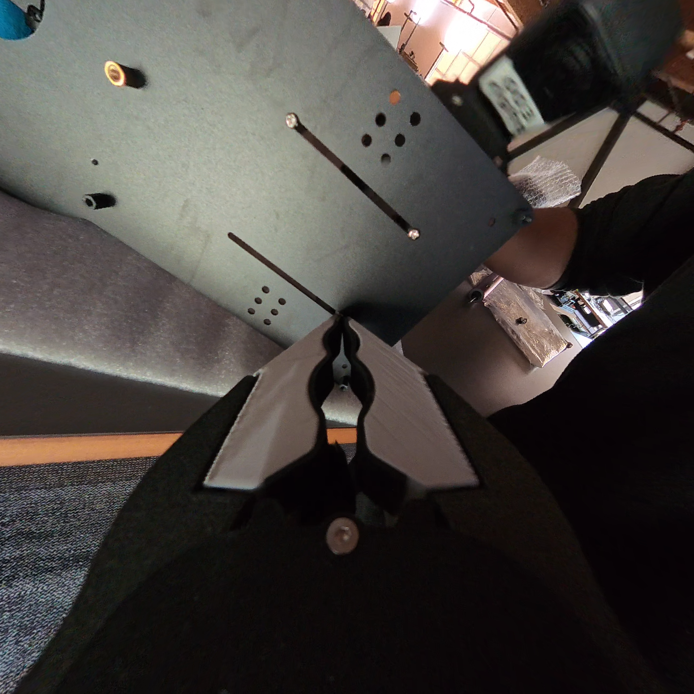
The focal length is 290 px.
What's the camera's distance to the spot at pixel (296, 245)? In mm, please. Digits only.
146
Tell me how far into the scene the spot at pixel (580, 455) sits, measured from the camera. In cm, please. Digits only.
19.6
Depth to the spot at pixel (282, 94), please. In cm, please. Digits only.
11.7
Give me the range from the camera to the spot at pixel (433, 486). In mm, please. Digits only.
64
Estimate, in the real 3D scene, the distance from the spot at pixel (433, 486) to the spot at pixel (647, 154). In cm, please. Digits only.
776.5
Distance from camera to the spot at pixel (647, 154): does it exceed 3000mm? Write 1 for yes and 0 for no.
1
